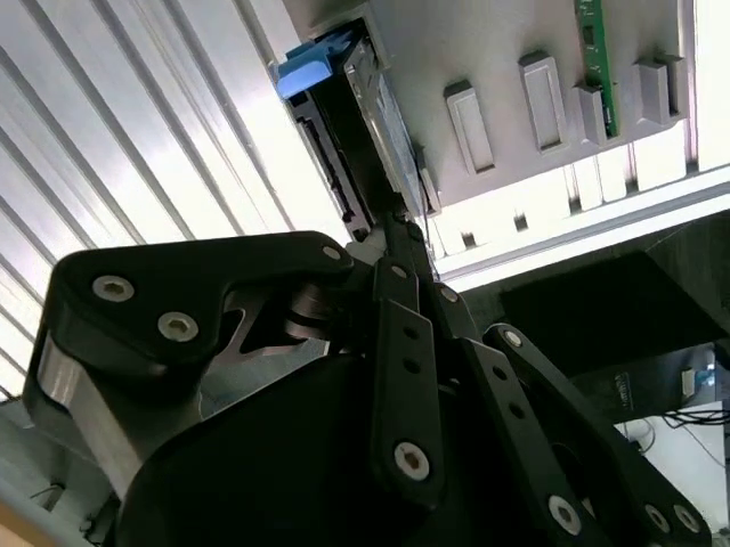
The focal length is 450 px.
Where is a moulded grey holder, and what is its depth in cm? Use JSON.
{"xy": [538, 68], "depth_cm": 26.3}
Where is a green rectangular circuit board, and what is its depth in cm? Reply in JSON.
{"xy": [591, 29], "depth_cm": 24.3}
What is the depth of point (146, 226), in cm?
34.6
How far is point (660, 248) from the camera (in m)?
1.233
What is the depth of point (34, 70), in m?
0.289
